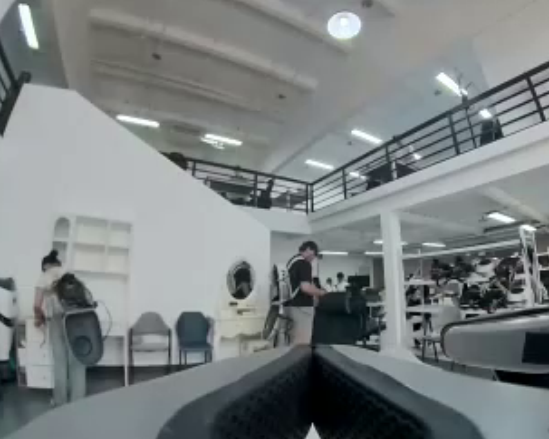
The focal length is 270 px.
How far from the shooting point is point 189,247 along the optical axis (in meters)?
3.678

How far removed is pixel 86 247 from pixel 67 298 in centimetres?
117.7

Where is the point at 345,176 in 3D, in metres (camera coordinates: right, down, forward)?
(1.475, -0.899, 5.550)

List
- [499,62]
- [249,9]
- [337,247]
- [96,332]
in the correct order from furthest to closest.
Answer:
[337,247], [249,9], [499,62], [96,332]

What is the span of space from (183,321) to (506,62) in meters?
5.668

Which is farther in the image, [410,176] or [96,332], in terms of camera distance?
[410,176]

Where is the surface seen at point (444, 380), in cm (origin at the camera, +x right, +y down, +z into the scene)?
(5.1, 5.1, 6.8)

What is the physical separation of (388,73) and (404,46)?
22.11 inches

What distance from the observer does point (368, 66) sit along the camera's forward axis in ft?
14.824

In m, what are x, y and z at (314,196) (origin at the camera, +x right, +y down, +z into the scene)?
(0.932, -0.535, 6.355)

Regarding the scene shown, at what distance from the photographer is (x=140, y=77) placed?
532.2 centimetres

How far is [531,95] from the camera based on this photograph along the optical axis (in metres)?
2.314

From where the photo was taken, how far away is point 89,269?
295.2 centimetres

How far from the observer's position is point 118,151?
3357 millimetres

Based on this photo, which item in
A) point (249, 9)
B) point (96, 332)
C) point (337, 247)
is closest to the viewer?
point (96, 332)

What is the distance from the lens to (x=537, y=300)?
7.801ft

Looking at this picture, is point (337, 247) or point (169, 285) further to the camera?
point (337, 247)

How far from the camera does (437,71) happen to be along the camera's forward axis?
385.0cm

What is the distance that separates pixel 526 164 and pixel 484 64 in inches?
71.91

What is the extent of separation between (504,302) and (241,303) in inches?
138.77

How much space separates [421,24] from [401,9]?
0.430 m

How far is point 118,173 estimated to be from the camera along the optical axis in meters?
3.315

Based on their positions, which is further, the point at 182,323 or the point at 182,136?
the point at 182,136
